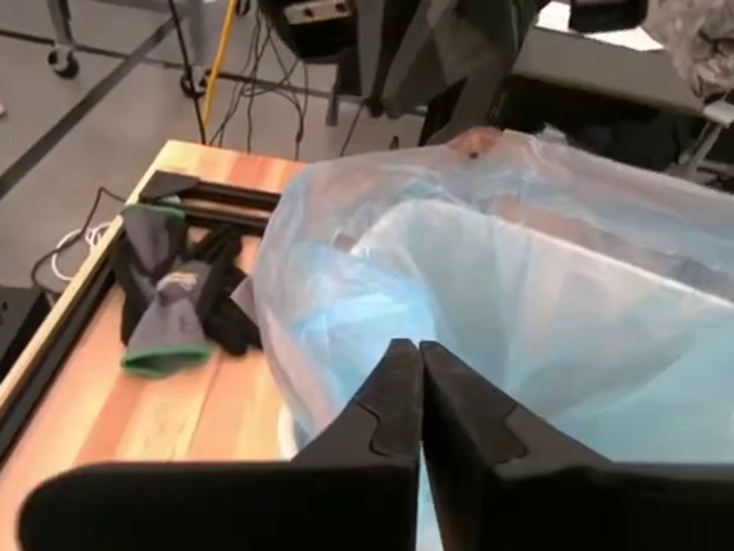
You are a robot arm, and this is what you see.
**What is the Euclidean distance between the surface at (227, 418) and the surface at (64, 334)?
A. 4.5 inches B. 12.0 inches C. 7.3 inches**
C

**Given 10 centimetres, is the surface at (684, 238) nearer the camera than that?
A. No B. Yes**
A

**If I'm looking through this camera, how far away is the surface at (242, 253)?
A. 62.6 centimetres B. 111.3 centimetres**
A

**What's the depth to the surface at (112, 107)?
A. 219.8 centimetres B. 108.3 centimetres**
A

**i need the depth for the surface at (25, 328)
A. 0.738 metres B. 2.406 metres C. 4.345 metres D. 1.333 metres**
A

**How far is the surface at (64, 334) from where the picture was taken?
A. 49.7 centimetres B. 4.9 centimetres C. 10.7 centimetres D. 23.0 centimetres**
A

